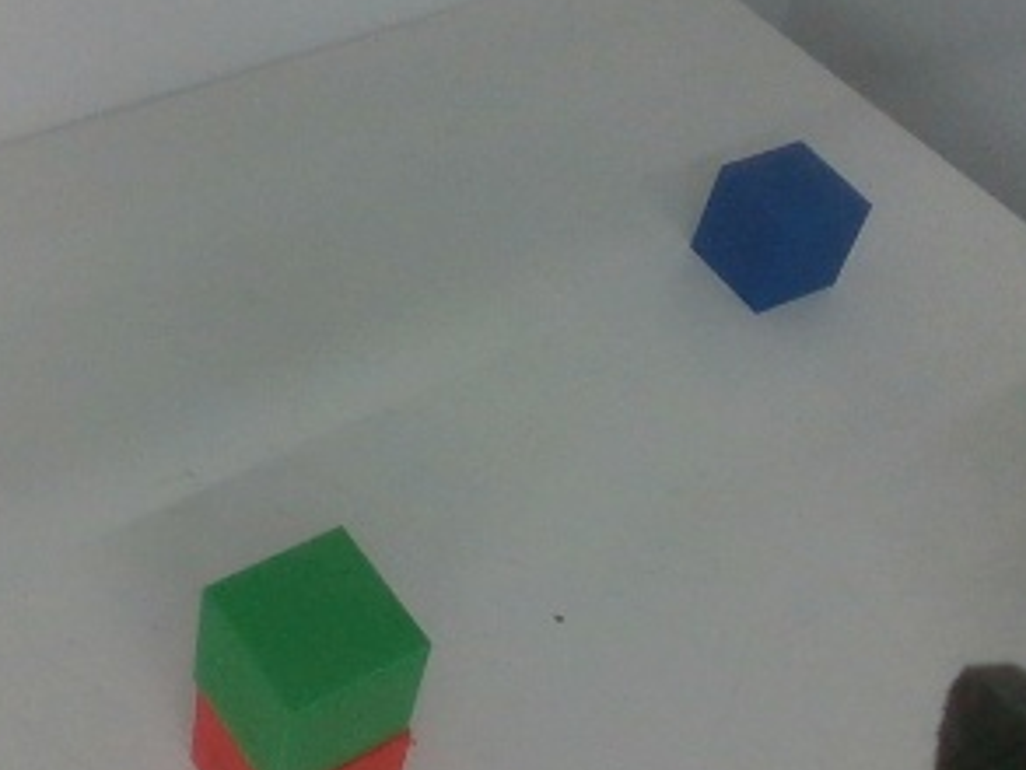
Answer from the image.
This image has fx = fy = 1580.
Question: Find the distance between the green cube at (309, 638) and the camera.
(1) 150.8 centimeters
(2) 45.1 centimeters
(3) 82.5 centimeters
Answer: 2

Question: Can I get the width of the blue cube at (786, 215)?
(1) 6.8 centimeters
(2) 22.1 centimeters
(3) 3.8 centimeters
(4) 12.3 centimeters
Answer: 1

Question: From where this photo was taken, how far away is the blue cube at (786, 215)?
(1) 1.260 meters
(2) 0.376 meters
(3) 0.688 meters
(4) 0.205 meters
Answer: 3

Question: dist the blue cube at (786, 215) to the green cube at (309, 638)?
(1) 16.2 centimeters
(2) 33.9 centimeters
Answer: 2

